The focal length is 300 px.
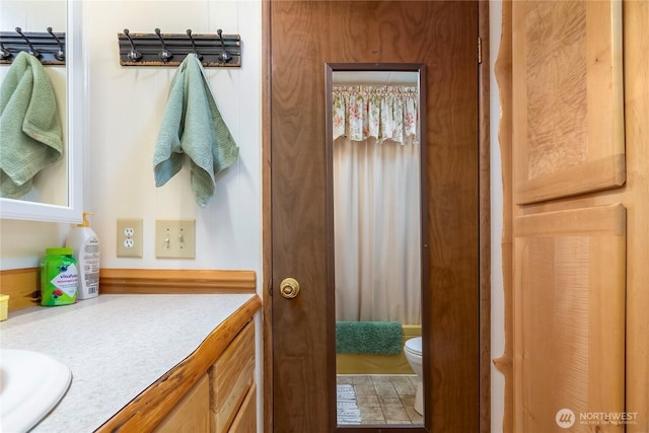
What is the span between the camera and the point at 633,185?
1.73 feet

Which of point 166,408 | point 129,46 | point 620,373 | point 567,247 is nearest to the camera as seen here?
point 166,408

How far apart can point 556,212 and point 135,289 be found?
1.28 metres

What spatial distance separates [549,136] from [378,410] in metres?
1.02

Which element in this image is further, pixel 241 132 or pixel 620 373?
pixel 241 132

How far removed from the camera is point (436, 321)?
3.48 feet

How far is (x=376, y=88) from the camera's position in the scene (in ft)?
3.50

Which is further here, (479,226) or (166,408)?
(479,226)

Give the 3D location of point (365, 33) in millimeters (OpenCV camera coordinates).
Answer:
(148, -658, 1068)

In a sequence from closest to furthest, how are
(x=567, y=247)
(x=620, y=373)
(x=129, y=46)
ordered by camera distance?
(x=620, y=373) < (x=567, y=247) < (x=129, y=46)

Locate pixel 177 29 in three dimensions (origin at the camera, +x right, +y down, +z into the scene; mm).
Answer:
(-525, -669, 1062)

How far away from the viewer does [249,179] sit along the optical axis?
1076 millimetres

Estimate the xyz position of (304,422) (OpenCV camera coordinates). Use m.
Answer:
(-0.07, 0.73, 1.05)

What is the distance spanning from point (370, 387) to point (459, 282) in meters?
0.50

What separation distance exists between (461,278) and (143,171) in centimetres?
121

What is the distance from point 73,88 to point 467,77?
1.29 metres

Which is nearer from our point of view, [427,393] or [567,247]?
[567,247]

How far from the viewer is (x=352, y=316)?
1.07 metres

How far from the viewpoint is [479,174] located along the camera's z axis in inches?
42.3

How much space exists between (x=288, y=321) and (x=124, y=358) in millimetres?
640

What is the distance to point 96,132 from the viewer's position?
1.06 meters

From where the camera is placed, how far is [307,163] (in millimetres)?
1067

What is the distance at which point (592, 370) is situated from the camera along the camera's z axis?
589 millimetres
